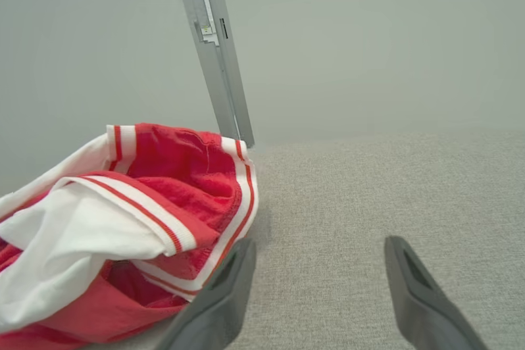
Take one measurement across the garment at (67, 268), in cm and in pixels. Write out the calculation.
Real size: about 10.4 cm
Edges: (18, 189), (113, 340)
Apparent size = sqrt((113 - 18)^2 + (340 - 189)^2) = 178 px
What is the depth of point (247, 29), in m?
0.601
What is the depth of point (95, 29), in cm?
58.8
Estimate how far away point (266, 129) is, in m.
0.713
